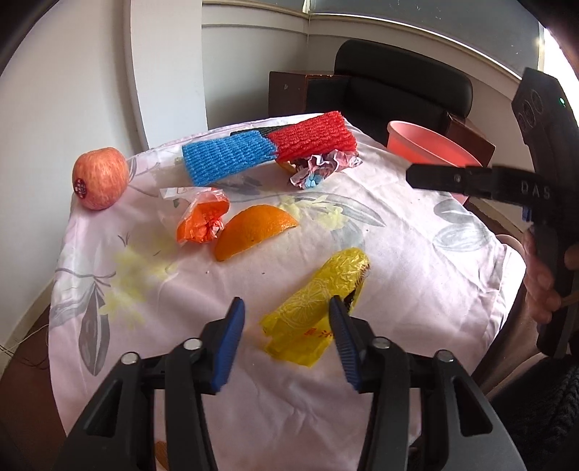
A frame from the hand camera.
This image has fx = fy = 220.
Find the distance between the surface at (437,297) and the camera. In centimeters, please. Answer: I'd estimate 15.8cm.
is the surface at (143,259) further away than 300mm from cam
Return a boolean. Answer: False
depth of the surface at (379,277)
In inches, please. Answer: Approximately 6.8in.
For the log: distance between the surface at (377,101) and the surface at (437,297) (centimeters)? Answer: My estimate is 116.7cm.
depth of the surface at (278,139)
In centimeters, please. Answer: 22.1cm from the camera.
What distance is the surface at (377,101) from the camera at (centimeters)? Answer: I'd estimate 93.0cm.
